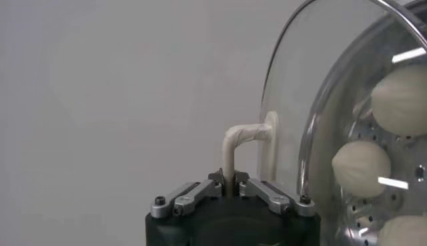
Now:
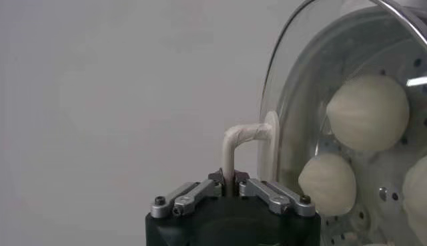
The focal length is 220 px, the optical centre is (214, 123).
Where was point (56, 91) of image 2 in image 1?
[105, 63]
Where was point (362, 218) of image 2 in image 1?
[394, 200]
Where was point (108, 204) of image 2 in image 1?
[136, 175]
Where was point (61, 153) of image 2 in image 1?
[100, 120]
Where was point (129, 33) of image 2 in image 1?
[178, 18]
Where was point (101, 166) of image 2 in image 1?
[135, 137]
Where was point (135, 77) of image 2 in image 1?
[178, 59]
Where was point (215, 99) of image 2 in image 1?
[249, 89]
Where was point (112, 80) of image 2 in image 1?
[157, 59]
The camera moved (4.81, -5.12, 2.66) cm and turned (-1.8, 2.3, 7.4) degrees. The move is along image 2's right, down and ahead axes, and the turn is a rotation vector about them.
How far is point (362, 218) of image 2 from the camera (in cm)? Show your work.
In image 1: (394, 200)
Lens distortion: small
Without the rotation = (394, 200) rotated by (1.8, -2.3, -7.4) degrees = (386, 168)
Shift in y = 168 - 218 = -50 px
Pixels from centre = 168 - 123 = 45 px
Depth = (focal length * move down - pixels from centre * move ahead) / shift = (220 * (-5.12) - 45 * 2.66) / (-50) = (-1126.4 - 119.7) / (-50) = -1246.1 / (-50) = 24.9 cm
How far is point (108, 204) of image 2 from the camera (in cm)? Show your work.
In image 1: (136, 175)
Lens distortion: small
Without the rotation = (136, 175) rotated by (1.8, -2.3, -7.4) degrees = (134, 179)
Shift in x = 134 - 108 = 26 px
Pixels from centre = 134 - 214 = -80 px
Depth = (focal length * move right - pixels from centre * move ahead) / shift = (220 * 4.81 - (-80) * 2.66) / 26 = (1058.2 - (-212.8)) / 26 = 1271 / 26 = 48.9 cm
